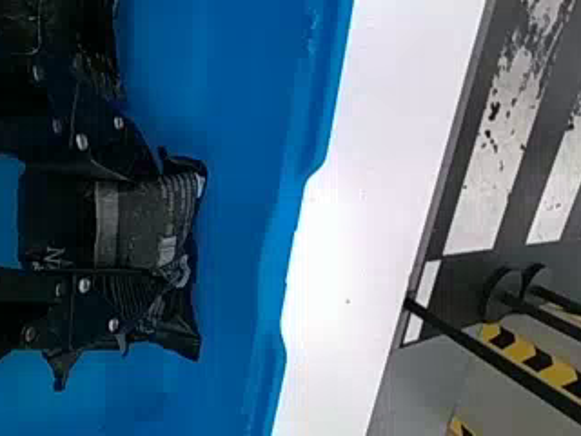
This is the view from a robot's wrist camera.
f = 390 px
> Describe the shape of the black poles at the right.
They are long, thin and straight.
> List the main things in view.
Black bolted gripper parts with crumpled black material, a blue surface, a white strip, black poles, and a floor with striped markings are in view.
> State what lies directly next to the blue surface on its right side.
A white strip lies directly next to the blue surface on its right side.
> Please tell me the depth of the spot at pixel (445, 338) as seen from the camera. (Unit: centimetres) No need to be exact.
198
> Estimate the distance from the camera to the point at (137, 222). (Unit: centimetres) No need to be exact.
16
